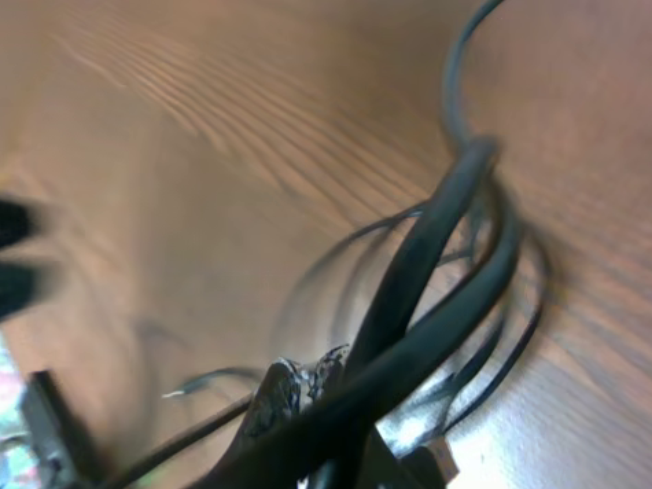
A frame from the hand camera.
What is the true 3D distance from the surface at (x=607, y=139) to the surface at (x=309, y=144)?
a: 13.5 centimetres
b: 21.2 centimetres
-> b
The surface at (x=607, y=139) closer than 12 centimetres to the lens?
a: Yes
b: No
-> b
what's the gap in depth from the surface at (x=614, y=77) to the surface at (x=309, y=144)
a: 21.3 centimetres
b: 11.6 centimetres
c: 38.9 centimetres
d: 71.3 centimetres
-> b
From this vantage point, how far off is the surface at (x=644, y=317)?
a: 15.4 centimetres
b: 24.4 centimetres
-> b
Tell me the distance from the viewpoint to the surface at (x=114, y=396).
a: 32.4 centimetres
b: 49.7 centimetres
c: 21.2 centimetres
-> b
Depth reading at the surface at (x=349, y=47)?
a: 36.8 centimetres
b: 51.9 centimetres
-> a
